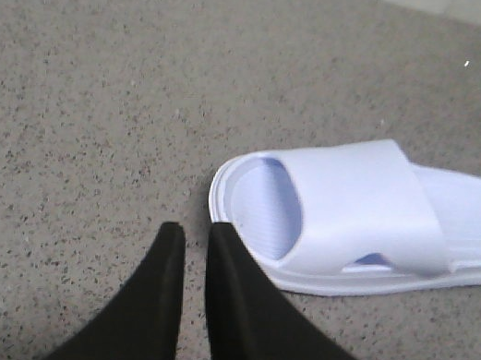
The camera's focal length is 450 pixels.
Q: how far the slipper located at <342, 220> from gripper fingers
Tell me briefly.
A: Looks like 165mm.
